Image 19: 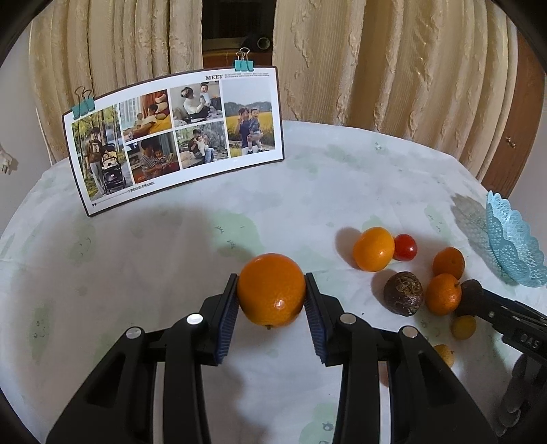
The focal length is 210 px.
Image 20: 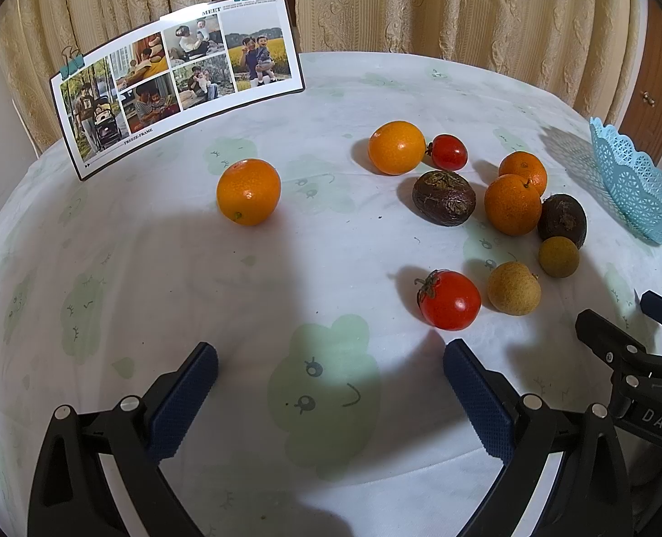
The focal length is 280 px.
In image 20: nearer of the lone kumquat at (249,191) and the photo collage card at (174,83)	lone kumquat
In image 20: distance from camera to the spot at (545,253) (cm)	12.8
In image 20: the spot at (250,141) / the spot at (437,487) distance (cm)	26.3
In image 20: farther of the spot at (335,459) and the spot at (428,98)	spot at (428,98)
